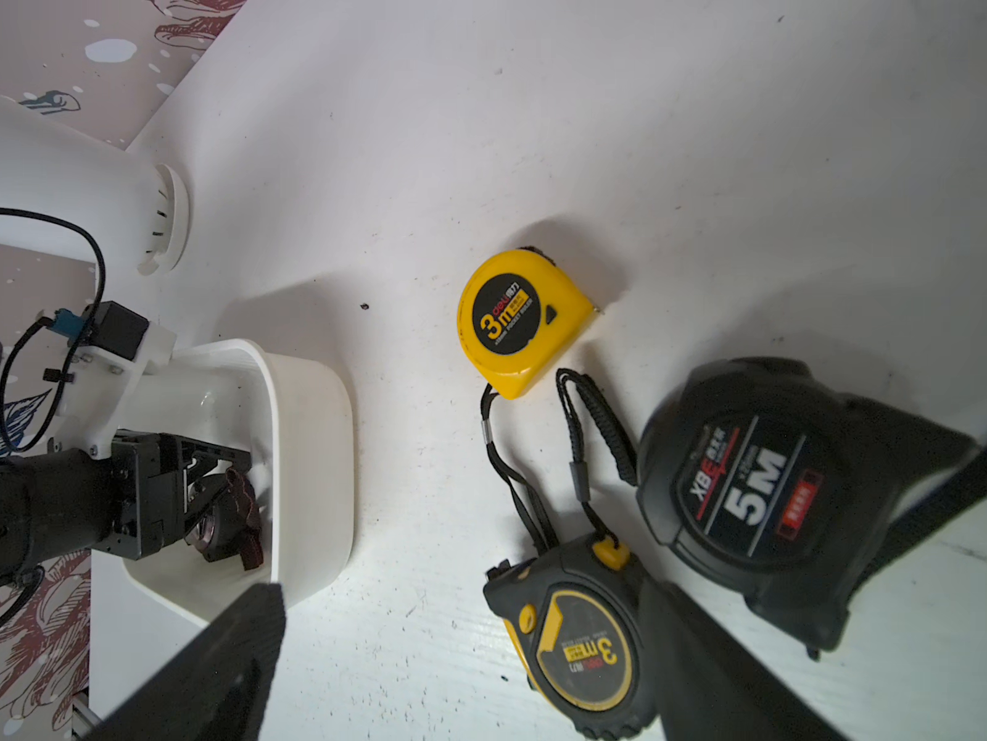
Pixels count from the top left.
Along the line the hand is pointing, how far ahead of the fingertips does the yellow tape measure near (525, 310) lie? 0.116 m
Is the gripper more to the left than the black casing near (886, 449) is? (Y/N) Y
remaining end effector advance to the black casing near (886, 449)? 0.029 m
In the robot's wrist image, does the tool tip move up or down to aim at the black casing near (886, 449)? up
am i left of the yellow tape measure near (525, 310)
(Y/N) Y
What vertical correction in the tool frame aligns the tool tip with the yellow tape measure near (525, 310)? up 0.025 m
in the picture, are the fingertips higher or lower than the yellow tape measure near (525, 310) lower
